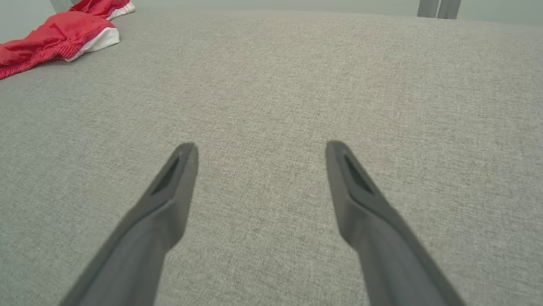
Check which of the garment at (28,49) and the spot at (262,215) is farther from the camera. the garment at (28,49)
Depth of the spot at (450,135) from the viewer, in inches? 9.2 inches
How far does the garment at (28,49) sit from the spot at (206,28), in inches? 9.6 inches
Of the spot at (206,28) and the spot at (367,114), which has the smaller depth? the spot at (367,114)
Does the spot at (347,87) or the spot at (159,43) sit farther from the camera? the spot at (159,43)
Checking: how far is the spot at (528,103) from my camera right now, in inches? 9.9 inches
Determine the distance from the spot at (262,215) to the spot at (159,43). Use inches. 11.4 inches
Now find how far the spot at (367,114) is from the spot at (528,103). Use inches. 4.7 inches
